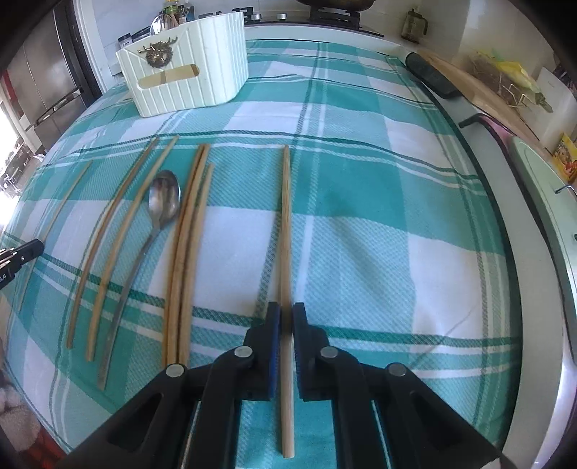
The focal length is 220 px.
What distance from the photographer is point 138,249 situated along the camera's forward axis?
5.73 inches

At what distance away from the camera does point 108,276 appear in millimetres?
134

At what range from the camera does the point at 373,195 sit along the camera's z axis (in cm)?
16.4

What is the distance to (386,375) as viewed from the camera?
2.39 inches

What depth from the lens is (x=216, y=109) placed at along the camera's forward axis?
22.9 centimetres

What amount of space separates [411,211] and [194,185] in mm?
180

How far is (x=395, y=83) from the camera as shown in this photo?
0.288 m

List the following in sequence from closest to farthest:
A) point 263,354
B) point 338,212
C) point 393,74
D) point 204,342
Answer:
point 263,354 < point 204,342 < point 338,212 < point 393,74

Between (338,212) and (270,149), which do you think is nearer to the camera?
(338,212)

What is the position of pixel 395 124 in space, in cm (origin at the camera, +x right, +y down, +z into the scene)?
(13.5, -15.3, 21.5)

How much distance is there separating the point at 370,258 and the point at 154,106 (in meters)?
0.328

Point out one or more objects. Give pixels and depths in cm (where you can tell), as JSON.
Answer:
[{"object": "cutting board", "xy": [465, 79]}, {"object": "pale green lid", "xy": [541, 180]}, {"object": "metal spoon", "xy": [162, 202], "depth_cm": 14.6}]

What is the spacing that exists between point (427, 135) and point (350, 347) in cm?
26.2

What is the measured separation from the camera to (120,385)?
100mm

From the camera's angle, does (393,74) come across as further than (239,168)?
Yes

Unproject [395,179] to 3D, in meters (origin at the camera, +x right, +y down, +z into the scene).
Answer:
(0.098, -0.062, 0.173)

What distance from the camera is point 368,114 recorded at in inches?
8.77

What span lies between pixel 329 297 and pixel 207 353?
82 millimetres
